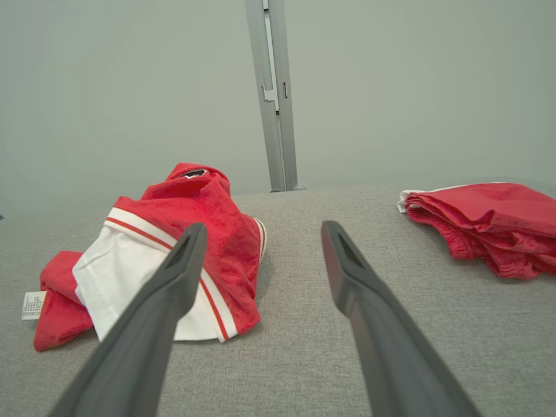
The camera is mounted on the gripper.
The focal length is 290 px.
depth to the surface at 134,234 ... 22.9 cm
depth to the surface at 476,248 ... 27.0 cm
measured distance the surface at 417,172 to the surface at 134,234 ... 70.5 cm
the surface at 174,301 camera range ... 7.7 cm
